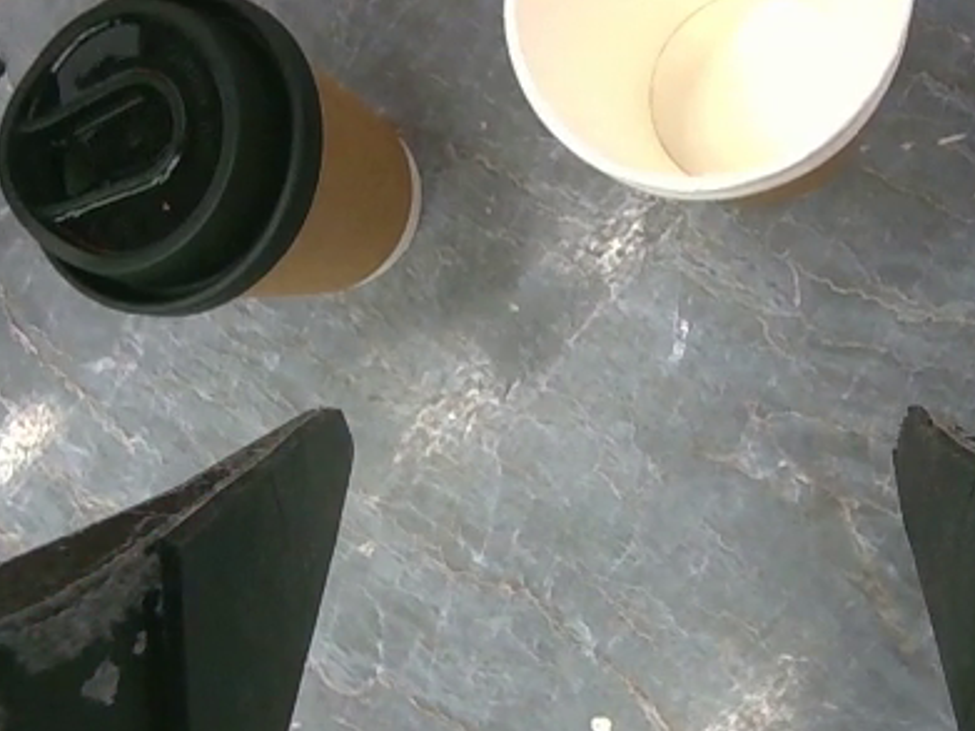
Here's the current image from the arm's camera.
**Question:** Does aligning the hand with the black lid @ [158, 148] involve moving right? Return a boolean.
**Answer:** false

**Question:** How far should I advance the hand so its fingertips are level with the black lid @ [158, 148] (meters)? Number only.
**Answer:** 0.106

